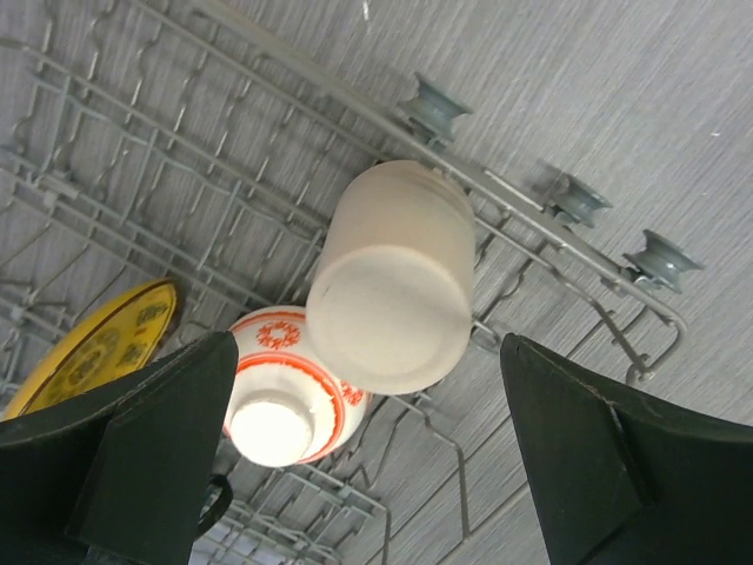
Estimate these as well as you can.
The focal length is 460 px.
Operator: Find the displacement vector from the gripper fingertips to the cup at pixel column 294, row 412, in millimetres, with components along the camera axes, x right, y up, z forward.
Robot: (-44, -55, 116)
